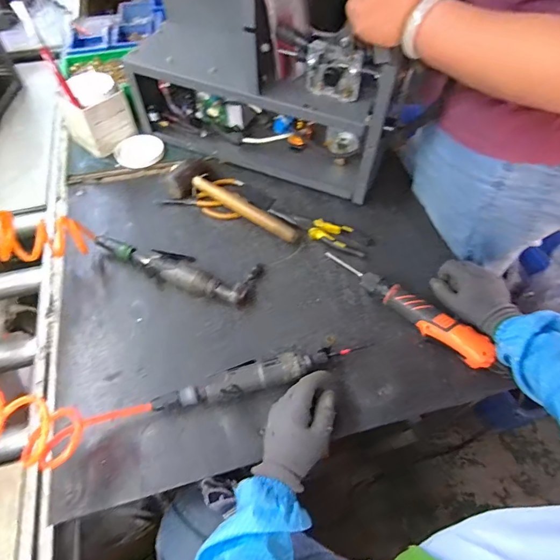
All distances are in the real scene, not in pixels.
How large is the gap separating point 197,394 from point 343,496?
79.3 cm

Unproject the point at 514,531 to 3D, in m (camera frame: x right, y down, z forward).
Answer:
(0.181, 0.194, 0.297)

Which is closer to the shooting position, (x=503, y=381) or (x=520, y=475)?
(x=503, y=381)

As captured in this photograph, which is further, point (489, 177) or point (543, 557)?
point (489, 177)

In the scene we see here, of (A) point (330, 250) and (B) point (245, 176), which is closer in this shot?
(A) point (330, 250)

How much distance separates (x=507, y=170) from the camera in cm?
54.7

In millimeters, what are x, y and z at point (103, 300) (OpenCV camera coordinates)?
(-303, 35, 660)

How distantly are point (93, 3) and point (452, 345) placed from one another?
96.27 inches

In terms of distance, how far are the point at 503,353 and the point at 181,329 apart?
1.595ft

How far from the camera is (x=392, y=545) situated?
3.479ft

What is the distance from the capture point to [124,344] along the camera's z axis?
611mm

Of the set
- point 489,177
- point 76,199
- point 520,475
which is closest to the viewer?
point 489,177

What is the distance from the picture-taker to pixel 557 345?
50.6 cm

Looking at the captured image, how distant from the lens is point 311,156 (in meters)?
0.83

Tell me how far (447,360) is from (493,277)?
6.12 inches

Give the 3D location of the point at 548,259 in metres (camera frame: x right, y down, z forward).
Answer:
(0.815, -0.063, 1.167)

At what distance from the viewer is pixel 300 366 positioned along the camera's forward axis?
0.55 metres

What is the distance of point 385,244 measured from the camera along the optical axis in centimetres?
69.4

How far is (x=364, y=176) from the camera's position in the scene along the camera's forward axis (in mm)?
719

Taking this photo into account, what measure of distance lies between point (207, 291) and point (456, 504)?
1063 mm

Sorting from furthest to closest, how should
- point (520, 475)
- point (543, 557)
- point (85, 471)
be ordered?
point (520, 475) → point (85, 471) → point (543, 557)

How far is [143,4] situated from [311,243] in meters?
1.09

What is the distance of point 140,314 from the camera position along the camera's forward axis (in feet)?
2.11
